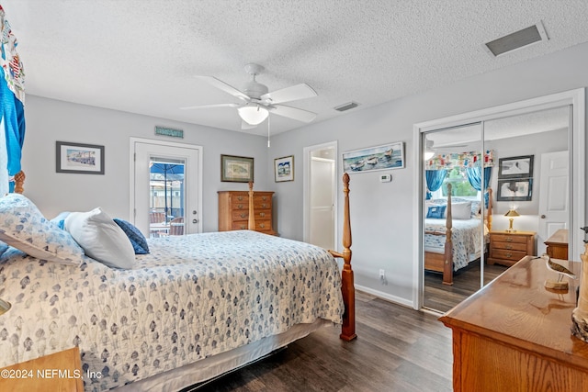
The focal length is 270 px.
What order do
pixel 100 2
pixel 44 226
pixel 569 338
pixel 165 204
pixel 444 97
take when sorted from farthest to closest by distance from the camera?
pixel 165 204 > pixel 444 97 > pixel 100 2 > pixel 44 226 > pixel 569 338

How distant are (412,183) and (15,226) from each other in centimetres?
330

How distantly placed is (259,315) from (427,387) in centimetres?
124

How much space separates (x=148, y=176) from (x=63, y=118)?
113cm

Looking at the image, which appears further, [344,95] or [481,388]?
[344,95]

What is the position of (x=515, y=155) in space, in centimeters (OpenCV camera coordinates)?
(201, -37, 247)

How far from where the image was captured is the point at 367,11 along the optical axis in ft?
5.73

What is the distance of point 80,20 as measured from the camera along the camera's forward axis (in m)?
1.81

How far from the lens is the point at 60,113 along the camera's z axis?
3.27 meters

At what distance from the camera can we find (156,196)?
397cm

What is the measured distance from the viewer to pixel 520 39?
206 centimetres

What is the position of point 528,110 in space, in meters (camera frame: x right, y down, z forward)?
(2.06, -0.75, 2.39)

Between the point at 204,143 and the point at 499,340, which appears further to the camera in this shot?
the point at 204,143

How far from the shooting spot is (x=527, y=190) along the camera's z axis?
2.42m

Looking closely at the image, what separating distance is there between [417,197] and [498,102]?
1177 mm

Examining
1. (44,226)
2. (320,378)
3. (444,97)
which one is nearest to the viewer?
(44,226)

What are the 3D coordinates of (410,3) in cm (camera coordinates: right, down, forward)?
(72, -119, 168)

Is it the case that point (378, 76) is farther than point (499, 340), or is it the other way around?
point (378, 76)

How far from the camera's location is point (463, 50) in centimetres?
221

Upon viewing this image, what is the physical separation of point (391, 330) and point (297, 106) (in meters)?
2.75

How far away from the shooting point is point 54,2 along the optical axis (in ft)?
5.39

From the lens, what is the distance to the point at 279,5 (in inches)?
66.4

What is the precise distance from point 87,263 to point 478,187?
3.24 m
